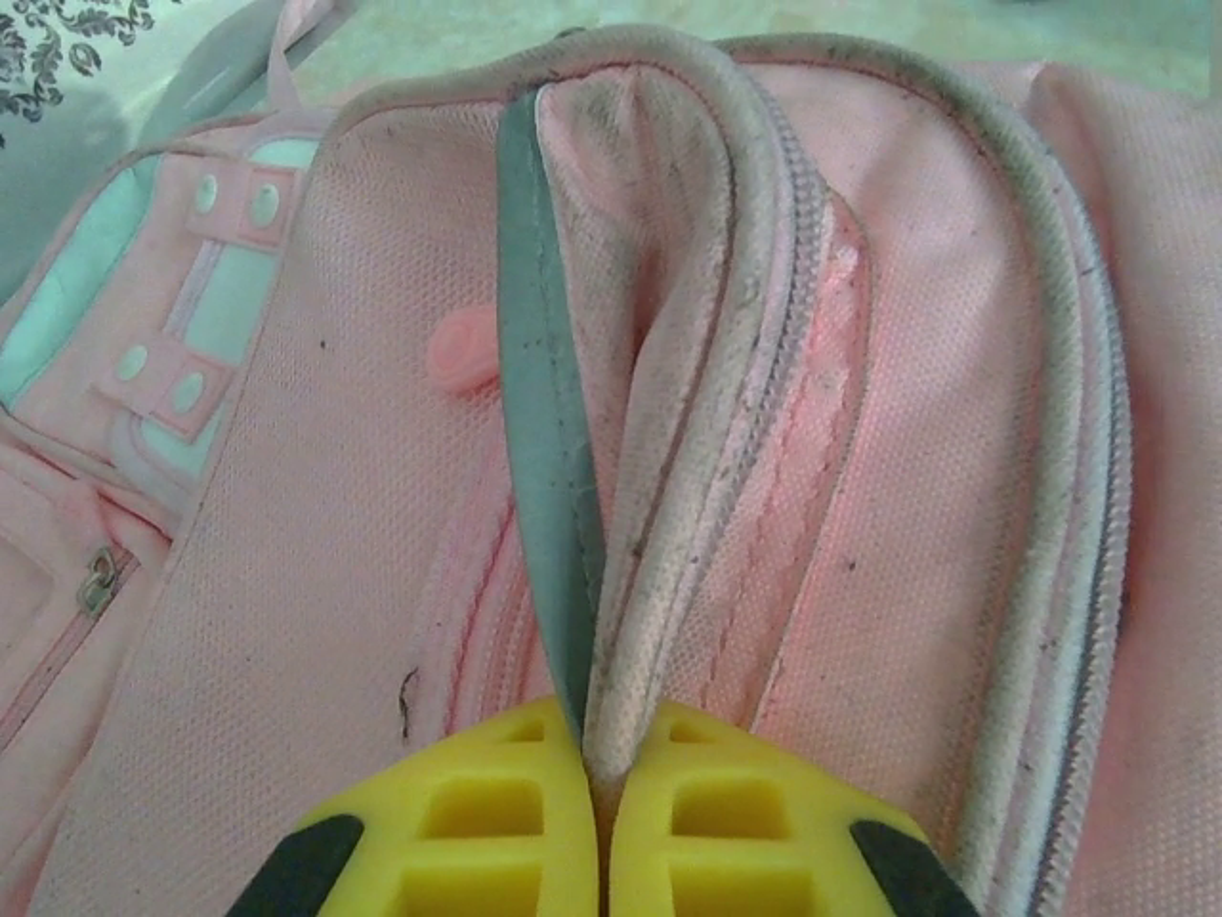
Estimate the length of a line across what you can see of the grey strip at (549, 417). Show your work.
Actual span ≈ 1.1 cm
Endpoints: (506, 424), (585, 413)
Span in the image = √((585 − 506)² + (424 − 413)²) = 80 px
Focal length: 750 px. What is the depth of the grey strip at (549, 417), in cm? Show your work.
Distance from the camera = focal length × actual span ÷ span in the image = 750 × 1.1 ÷ 80 = 10.3 cm
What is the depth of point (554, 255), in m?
0.113
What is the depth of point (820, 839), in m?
0.061
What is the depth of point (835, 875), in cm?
5.6
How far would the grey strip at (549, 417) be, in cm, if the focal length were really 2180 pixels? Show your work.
Distance from the camera = focal length × actual span ÷ span in the image = 2180 × 1.1 ÷ 80 = 30.0 cm
